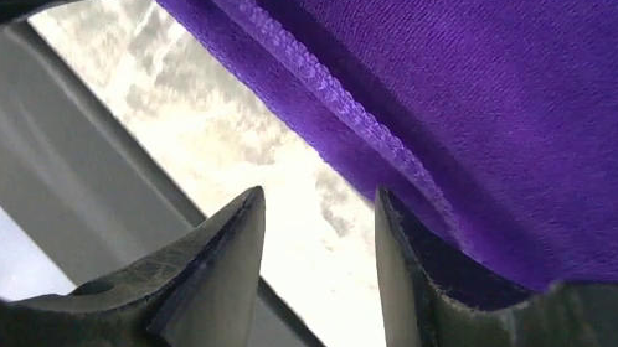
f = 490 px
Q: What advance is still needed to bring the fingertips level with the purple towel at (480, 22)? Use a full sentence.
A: Counting only the direction the gripper points, the purple towel at (480, 22) is ahead of the jaw tips by 2.3 cm.
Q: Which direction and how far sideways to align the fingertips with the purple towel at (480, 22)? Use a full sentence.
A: Relative to the jaws, the side-to-side position of the purple towel at (480, 22) is 4.3 cm to the right.
